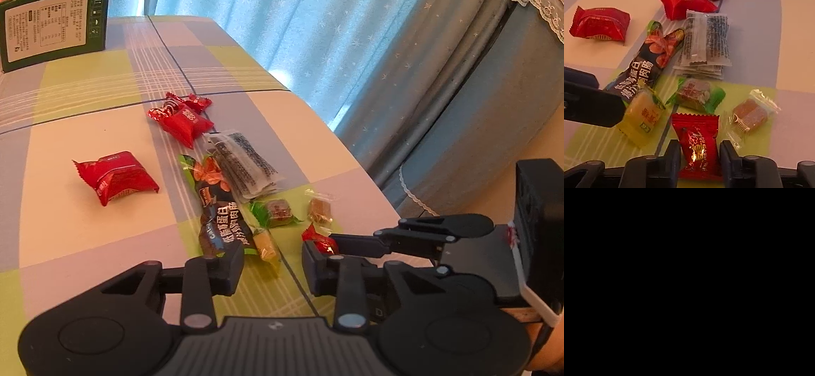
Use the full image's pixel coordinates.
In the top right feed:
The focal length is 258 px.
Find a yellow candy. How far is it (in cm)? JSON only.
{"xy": [643, 117], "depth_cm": 18.0}
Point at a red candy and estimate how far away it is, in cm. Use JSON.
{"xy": [698, 144], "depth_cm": 14.2}
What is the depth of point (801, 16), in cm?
28.5
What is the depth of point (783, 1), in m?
0.308
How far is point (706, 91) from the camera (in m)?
0.199
